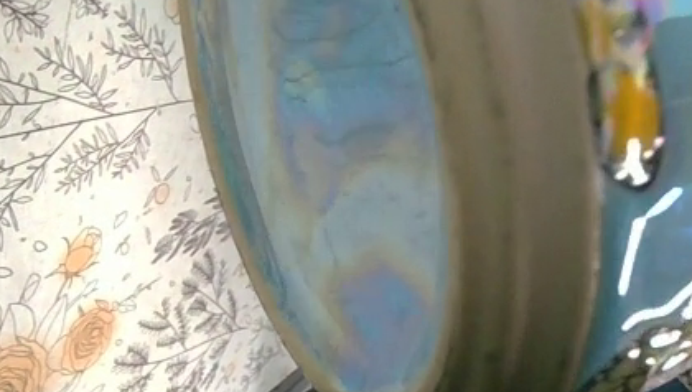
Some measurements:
depth of the spot at (257, 132)
=> Approximately 101 mm.
How much distance separates the camera from the spot at (168, 9)?
=> The depth is 289 mm.
Depth to the spot at (427, 274), please.
=> Estimated at 72 mm.
In this picture, how far from the camera is the spot at (224, 340)?
=> That's 408 mm.
How far from the camera would you say the spot at (691, 51) is?
=> 60 mm.
What's the camera's distance to the spot at (427, 40)?
=> 62 mm from the camera.
What distance is there between the spot at (224, 340) and the spot at (427, 274)?
=> About 351 mm apart.
What depth does the camera see the spot at (465, 290) at?
=> About 67 mm from the camera.
